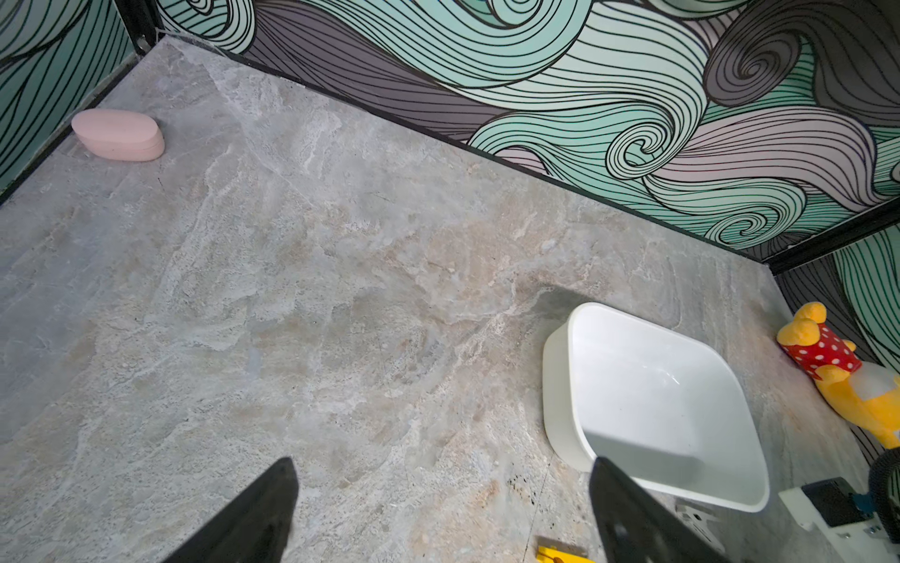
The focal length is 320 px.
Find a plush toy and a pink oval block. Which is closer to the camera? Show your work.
Plush toy: pixel (811, 346), depth ≈ 51.2 cm
Pink oval block: pixel (123, 135), depth ≈ 29.2 cm
Comparison: 29.2 < 51.2
Closer to the camera: pink oval block
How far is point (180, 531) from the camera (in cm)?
21.4
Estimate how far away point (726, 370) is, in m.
0.382
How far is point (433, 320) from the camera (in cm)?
34.8
